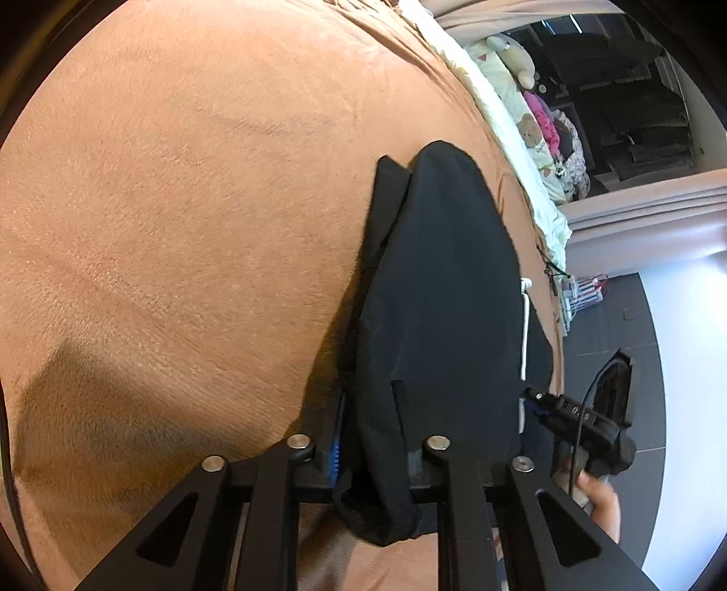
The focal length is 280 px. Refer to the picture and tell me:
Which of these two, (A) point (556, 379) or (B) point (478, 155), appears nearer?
(B) point (478, 155)

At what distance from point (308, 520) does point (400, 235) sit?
6.27 inches

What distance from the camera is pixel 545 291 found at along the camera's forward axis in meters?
0.69

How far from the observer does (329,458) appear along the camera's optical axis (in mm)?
70

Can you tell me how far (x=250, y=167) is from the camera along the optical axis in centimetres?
10.8

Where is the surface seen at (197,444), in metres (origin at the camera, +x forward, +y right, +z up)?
(0.078, -0.059, -0.047)

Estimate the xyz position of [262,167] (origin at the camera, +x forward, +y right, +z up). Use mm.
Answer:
(114, -49, 69)

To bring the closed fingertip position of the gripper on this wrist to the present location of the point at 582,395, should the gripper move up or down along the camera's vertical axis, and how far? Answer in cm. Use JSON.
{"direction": "down", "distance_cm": 48.8}

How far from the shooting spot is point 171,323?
78 millimetres

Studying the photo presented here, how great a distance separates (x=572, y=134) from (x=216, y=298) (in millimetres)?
1955

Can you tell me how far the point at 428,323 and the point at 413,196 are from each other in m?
0.09

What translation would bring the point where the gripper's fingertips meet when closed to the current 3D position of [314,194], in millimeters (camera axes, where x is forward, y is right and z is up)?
(5, -26, 97)

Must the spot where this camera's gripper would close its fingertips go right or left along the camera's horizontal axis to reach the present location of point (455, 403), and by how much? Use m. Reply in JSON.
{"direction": "right", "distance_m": 0.060}

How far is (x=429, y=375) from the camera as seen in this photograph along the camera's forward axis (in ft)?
0.52

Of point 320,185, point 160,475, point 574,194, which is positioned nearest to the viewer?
point 160,475

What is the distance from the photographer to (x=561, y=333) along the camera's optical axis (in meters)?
0.86

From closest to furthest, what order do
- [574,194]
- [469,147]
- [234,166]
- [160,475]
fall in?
[160,475], [234,166], [469,147], [574,194]

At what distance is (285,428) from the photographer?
106 millimetres

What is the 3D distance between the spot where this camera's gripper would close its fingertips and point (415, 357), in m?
0.04

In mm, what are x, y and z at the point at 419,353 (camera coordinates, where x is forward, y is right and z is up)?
(155, 31, -23)

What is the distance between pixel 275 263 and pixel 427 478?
0.10 metres

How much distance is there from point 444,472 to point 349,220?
133 millimetres

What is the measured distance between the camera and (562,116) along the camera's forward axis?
1.07 meters

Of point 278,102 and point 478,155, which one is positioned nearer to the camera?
point 278,102

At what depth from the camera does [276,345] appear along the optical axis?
109 mm

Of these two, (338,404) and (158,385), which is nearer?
(158,385)

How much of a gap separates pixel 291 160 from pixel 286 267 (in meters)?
0.06
